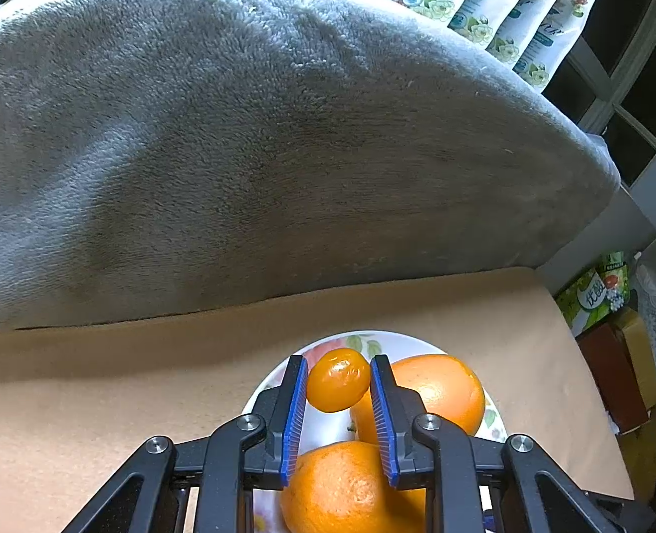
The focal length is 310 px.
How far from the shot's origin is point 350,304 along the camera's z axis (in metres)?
0.215

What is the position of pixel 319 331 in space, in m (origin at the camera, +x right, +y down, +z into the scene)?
(-0.006, 0.043, 0.198)

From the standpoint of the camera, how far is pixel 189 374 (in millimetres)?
159

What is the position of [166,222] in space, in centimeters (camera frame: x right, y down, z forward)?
(-6.3, -1.8, 10.7)

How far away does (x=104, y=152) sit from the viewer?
0.252 ft

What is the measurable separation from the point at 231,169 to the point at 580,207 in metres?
0.336

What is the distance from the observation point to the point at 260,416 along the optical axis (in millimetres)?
81

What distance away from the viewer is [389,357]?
0.612ft

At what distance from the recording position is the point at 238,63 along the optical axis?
76mm

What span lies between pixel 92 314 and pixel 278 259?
109 millimetres

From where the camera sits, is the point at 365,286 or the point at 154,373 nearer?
the point at 154,373

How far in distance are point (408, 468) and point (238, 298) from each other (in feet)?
0.445

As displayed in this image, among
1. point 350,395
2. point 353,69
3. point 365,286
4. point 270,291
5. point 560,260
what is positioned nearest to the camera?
point 353,69

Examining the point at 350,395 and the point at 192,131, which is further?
the point at 350,395

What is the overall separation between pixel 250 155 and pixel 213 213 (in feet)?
0.093

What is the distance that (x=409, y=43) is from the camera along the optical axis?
0.092 meters

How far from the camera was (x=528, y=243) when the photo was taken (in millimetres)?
276

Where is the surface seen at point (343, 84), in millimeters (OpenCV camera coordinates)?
(5, -64, 95)

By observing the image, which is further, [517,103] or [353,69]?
[517,103]

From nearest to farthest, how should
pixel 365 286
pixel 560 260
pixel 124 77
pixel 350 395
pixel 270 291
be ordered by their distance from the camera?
pixel 124 77
pixel 350 395
pixel 270 291
pixel 365 286
pixel 560 260

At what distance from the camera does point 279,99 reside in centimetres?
9.0

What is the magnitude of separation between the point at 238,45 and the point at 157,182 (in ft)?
0.175

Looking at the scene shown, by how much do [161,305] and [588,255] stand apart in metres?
0.747
